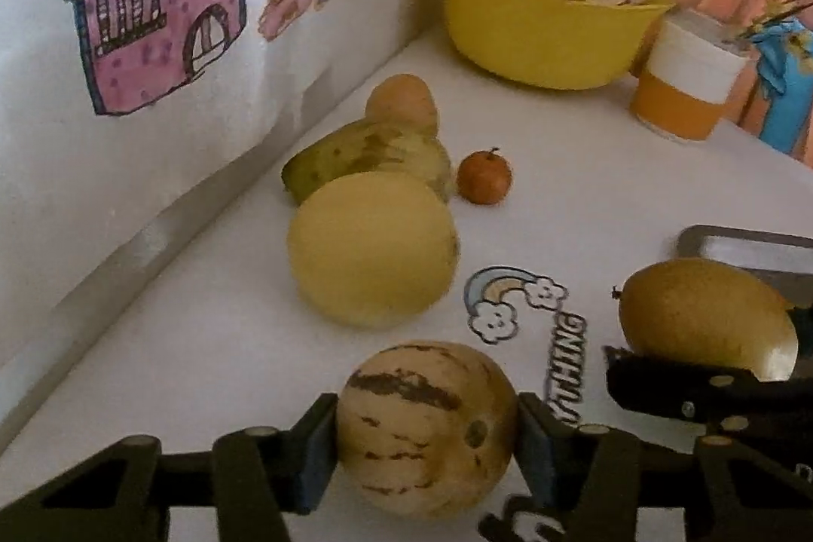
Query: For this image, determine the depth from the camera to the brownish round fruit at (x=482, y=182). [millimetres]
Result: approximately 285 millimetres
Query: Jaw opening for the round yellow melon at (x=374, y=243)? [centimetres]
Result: approximately 5.9 centimetres
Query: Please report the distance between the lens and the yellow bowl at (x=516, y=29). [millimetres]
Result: approximately 377 millimetres
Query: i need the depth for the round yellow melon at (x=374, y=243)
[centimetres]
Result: approximately 18.2 centimetres
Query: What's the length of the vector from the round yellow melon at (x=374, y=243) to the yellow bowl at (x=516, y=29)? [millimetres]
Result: approximately 270 millimetres
